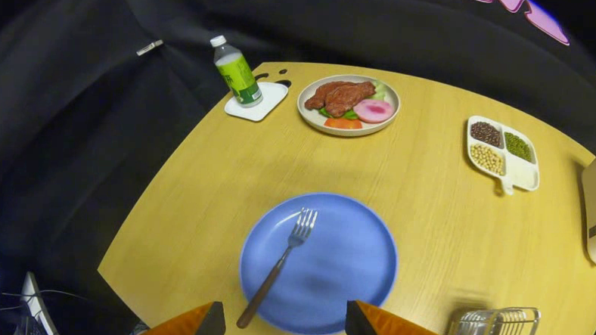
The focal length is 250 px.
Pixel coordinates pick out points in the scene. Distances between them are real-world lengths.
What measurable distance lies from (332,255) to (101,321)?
1.186 m

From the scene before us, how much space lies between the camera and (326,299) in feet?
0.836

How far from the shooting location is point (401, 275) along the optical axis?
0.850 ft

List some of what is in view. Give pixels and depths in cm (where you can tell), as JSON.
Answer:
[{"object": "fork", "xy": [280, 259], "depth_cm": 29.5}, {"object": "wire holder", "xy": [496, 327]}, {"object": "blue plate", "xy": [352, 286], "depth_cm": 26.0}]

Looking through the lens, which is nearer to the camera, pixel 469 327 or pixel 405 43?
pixel 469 327

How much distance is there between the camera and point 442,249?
268 mm

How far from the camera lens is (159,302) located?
0.292 meters

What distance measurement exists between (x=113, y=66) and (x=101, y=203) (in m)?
0.530

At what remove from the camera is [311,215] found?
0.335 m

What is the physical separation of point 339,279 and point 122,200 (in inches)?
32.40

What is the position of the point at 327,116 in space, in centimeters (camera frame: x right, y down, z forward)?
(5.7, -11.6, 47.9)

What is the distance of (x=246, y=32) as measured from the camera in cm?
65.3

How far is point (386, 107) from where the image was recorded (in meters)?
0.459

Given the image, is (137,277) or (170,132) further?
(170,132)

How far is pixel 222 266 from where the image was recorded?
12.41 inches

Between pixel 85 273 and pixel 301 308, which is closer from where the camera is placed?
pixel 301 308

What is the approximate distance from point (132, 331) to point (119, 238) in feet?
3.345

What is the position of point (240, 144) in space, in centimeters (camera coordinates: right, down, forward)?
(-11.3, -5.4, 48.1)
